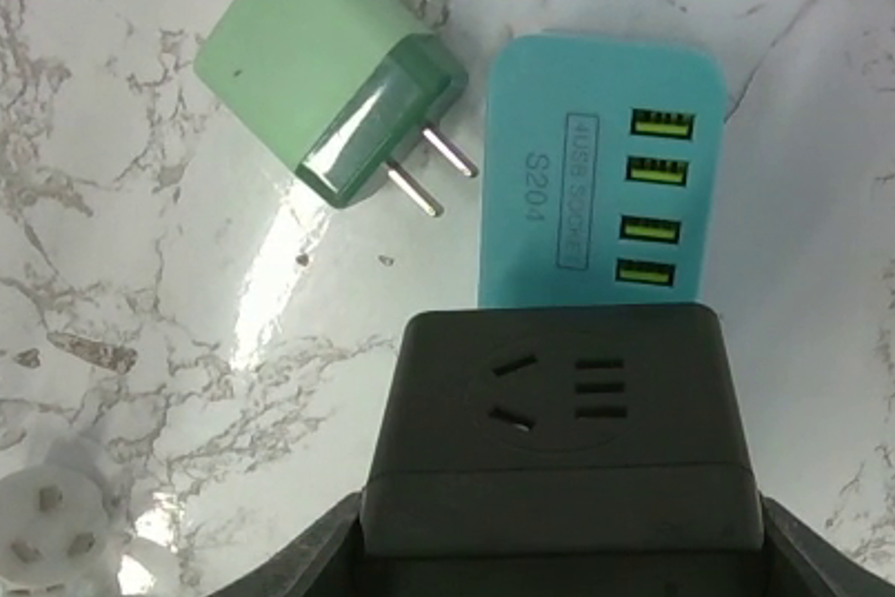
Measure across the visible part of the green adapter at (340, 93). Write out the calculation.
Real size ~ 4.3 cm
Opposite edges: (277, 157), (417, 17)
Size in the image = sqrt((417 - 277)**2 + (157 - 17)**2) = 198 px
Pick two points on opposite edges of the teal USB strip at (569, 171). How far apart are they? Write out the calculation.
Real size ~ 4.8 cm
Opposite edges: (484, 168), (715, 177)
Size in the image = sqrt((715 - 484)**2 + (177 - 168)**2) = 231 px
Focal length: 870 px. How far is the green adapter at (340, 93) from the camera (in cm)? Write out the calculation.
Distance = focal length * real size / size in the image = 870 * 4.3 / 198 = 18.9 cm
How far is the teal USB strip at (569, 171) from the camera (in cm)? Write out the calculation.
Distance = focal length * real size / size in the image = 870 * 4.8 / 231 = 18.1 cm
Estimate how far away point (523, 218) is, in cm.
18.5
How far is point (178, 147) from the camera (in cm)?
22.0
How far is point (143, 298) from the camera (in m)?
0.24
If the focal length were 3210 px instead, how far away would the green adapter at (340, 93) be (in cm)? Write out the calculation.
Distance = focal length * real size / size in the image = 3210 * 4.3 / 198 = 69.7 cm
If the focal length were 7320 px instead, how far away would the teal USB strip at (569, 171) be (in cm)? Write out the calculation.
Distance = focal length * real size / size in the image = 7320 * 4.8 / 231 = 152.1 cm
